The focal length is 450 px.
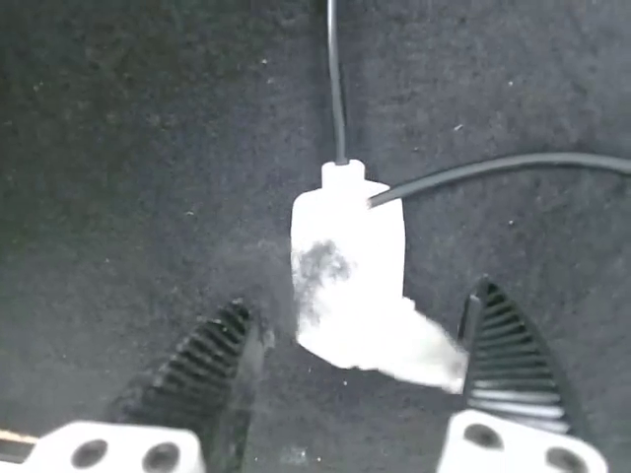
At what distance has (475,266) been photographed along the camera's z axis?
14.9cm

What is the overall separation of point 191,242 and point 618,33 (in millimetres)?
136

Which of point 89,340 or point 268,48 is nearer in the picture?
point 268,48

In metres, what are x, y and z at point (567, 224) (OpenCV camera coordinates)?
(0.082, -0.002, 0.143)

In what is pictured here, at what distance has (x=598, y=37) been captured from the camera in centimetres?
12.0

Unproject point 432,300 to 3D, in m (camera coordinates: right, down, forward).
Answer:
(0.042, 0.024, 0.154)

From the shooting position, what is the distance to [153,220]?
0.141 m

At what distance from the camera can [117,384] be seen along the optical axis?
16.8 centimetres

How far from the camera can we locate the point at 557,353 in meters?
0.164

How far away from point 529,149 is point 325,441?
133 mm

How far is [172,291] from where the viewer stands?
152mm

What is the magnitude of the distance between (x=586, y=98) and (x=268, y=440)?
0.536 ft

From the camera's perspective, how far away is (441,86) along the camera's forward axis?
125 mm

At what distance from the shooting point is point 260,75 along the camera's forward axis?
0.405 feet

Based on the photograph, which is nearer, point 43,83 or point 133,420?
point 133,420

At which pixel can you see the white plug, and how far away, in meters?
(344, 245), 0.137 meters

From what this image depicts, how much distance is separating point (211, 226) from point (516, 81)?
9.9cm
